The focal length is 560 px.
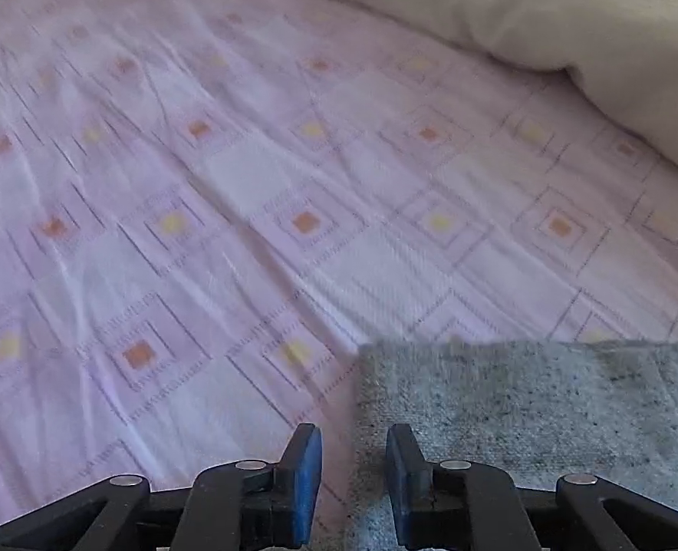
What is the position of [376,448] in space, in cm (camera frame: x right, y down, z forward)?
(0.9, 4.3, 13.9)

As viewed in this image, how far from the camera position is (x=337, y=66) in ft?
0.947

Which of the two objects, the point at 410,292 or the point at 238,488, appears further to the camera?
the point at 410,292

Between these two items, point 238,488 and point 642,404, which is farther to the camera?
point 642,404

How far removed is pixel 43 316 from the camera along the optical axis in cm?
18.6

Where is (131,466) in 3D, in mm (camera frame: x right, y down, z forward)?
(-61, 55, 152)

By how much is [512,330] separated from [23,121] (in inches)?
10.24

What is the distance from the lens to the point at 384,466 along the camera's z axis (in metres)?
0.136

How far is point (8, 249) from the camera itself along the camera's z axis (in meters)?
0.206

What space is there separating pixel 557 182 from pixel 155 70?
216 millimetres

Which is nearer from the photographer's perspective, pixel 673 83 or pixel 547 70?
pixel 673 83

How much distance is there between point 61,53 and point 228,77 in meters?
0.127

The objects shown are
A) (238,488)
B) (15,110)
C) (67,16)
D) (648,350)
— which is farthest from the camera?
(67,16)

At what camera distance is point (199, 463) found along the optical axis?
15.4 cm

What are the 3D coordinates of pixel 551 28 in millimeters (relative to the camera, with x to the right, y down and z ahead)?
(114, -136, 276)

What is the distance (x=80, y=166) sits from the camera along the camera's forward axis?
23.8 cm

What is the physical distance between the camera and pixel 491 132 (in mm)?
255

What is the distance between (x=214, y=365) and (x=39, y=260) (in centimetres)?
9.0

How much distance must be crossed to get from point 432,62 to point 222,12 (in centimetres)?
14.3

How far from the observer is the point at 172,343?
0.180 m

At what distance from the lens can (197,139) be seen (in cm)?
24.8

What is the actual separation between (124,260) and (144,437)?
2.84 inches

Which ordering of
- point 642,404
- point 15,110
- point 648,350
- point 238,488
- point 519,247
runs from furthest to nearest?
point 15,110 > point 519,247 > point 648,350 > point 642,404 > point 238,488
